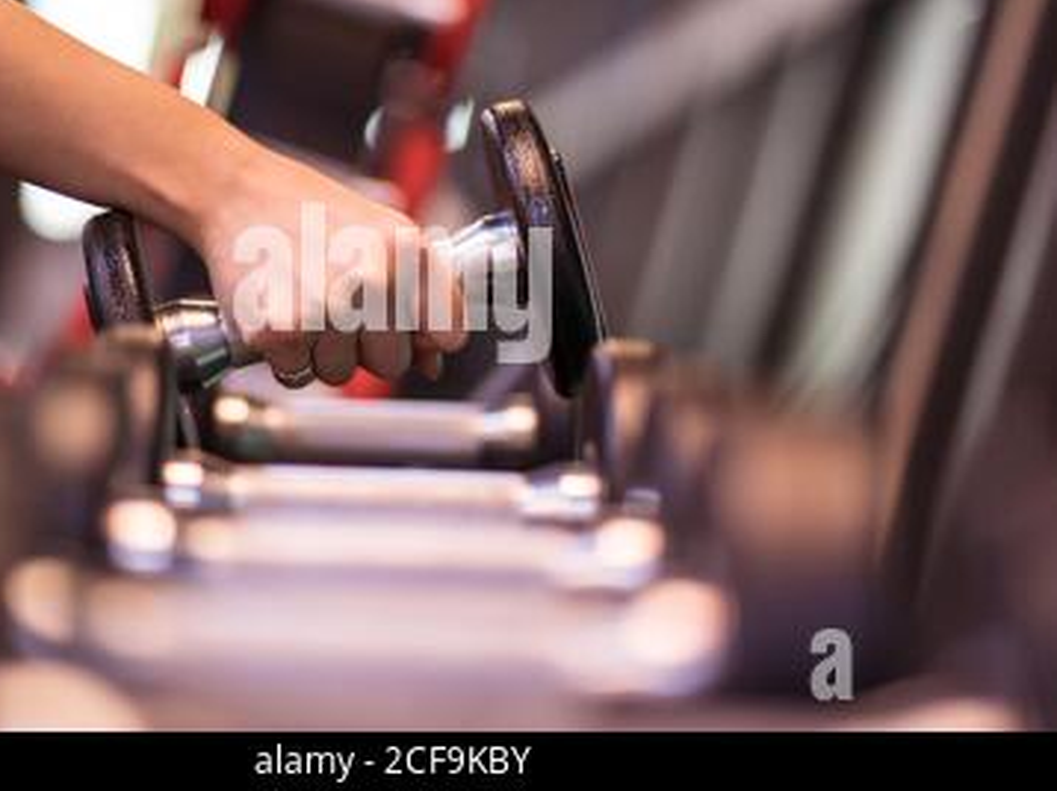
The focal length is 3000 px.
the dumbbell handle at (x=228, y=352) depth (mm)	1191
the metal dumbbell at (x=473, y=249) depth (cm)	118.1
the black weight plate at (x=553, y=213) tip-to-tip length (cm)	11.6
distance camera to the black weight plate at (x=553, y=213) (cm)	116.5
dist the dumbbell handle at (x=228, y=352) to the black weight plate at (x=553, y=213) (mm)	141
